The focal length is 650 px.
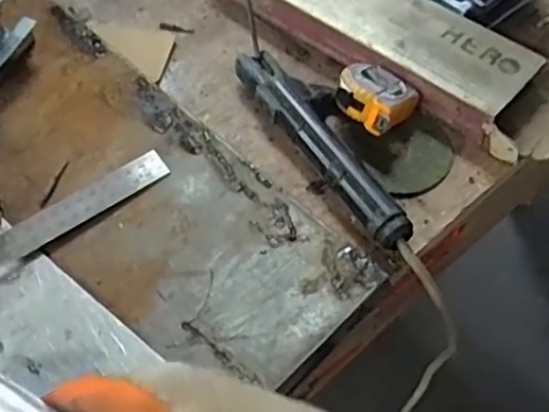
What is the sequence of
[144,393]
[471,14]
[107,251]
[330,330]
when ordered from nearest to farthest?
[144,393], [330,330], [107,251], [471,14]

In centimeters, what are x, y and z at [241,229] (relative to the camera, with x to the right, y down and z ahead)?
(-2.2, 1.6, 45.7)

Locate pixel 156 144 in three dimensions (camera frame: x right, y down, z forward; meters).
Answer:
(-0.089, -0.047, 0.499)

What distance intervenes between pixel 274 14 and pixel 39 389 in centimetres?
35.9

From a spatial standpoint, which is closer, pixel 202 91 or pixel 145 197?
pixel 145 197

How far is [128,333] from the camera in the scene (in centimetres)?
41.3

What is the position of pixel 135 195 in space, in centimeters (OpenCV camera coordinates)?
(-10.1, -0.8, 47.8)

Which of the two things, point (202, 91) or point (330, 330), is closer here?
point (330, 330)

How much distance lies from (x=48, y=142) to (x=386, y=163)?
10.32 inches

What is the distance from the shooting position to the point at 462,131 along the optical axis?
1.664 ft

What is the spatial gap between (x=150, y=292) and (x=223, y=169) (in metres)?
0.11

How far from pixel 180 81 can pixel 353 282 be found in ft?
0.80

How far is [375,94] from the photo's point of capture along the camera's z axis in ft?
1.59

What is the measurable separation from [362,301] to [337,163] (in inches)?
4.25

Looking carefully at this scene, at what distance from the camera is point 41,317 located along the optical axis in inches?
16.96

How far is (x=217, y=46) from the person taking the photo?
583 millimetres

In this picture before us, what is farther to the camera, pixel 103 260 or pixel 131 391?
pixel 103 260

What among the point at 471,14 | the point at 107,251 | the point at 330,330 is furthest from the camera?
the point at 471,14

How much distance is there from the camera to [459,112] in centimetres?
49.9

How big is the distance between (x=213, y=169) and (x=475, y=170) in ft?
0.65

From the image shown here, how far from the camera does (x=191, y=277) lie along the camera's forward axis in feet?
1.44

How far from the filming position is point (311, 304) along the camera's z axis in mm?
424

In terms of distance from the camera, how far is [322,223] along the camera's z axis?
45.8 cm
